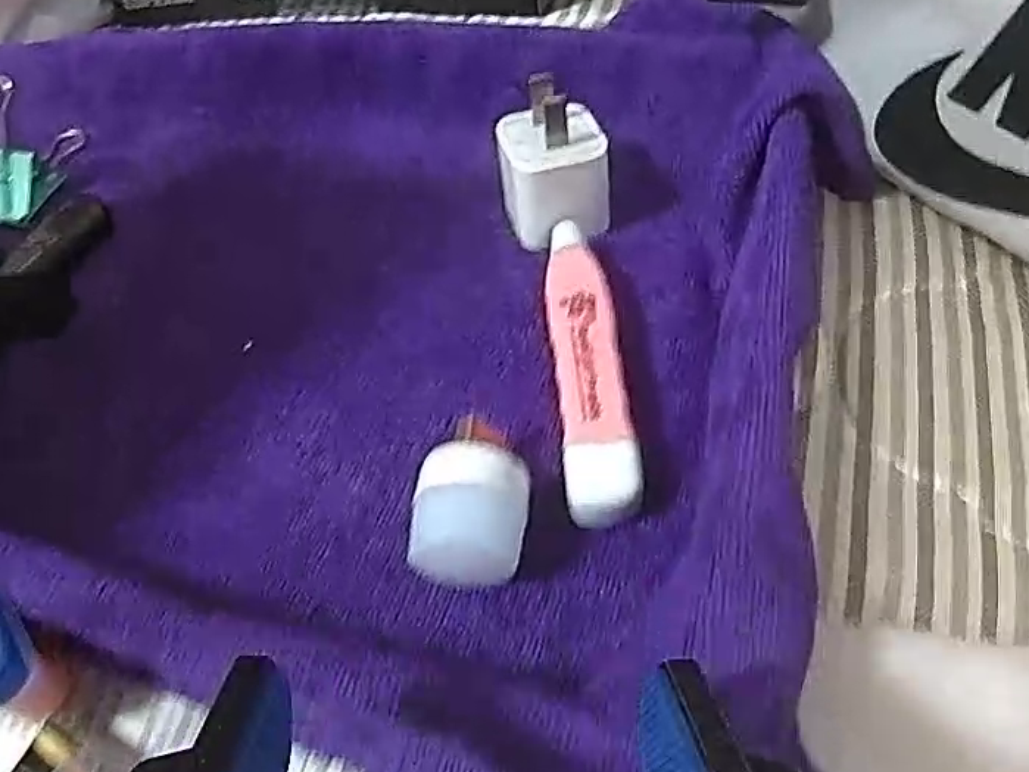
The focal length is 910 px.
**Question:** Does the cap measure less than 5 centimetres from side to side? True or false?
**Answer:** true

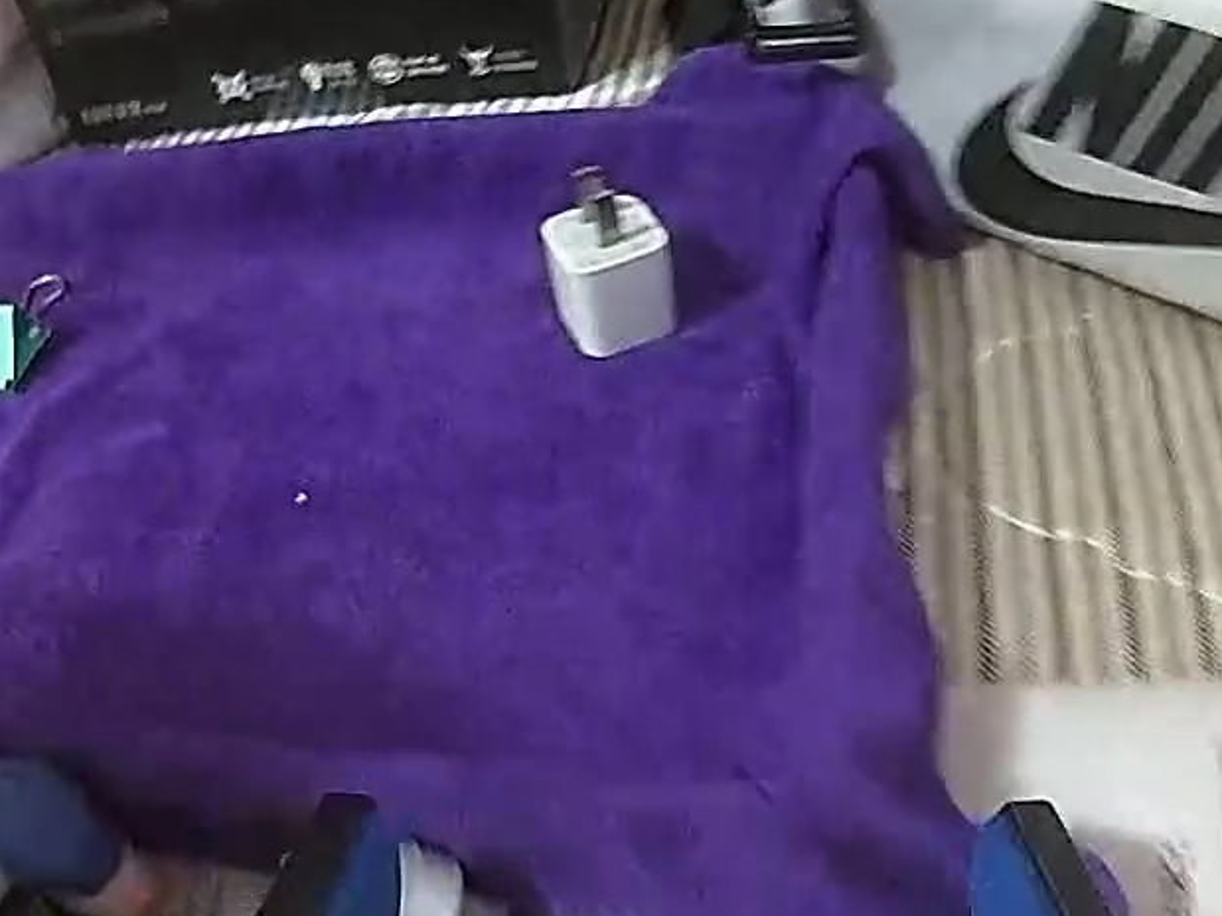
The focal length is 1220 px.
**Question:** Does the white charger plug measure less than 1.5 centimetres from side to side? True or false?
**Answer:** false

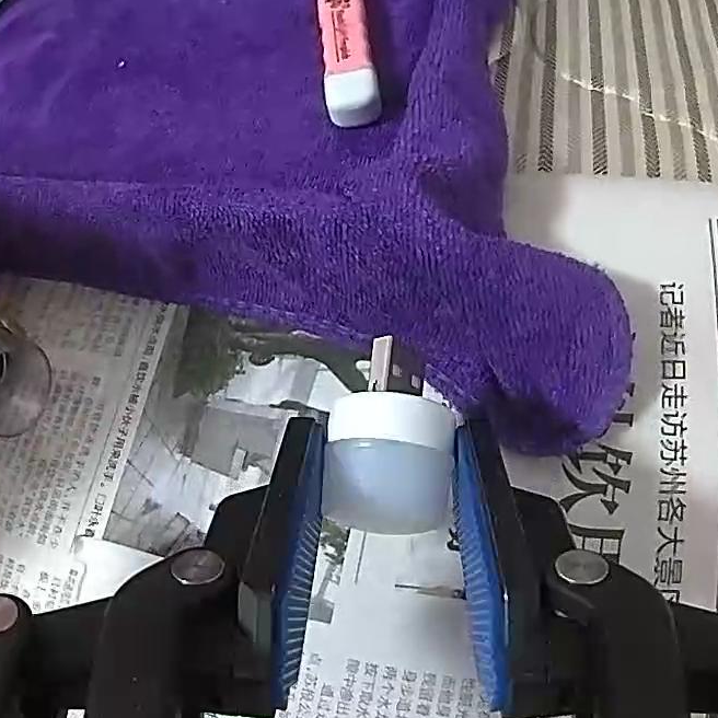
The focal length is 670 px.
**Question:** Does the small white bottle measure less than 0.9 centimetres from side to side? True or false?
**Answer:** false

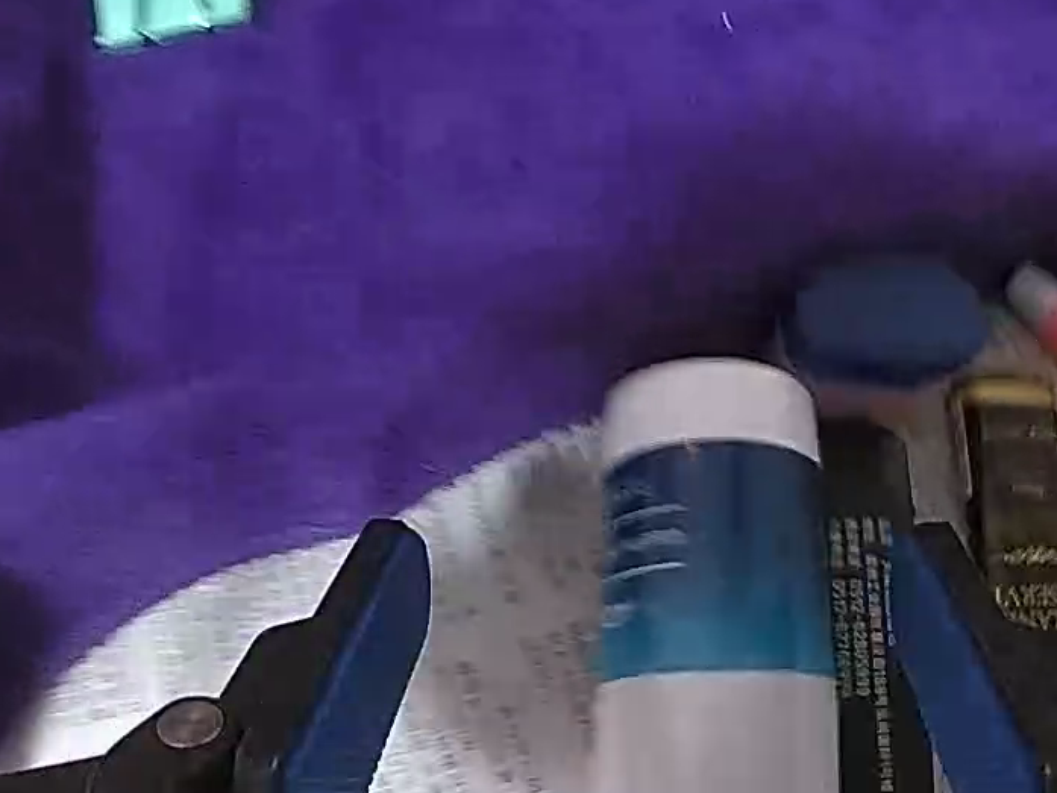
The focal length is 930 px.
**Question:** Does the blue lid measure less than 5 centimetres from side to side? True or false?
**Answer:** true

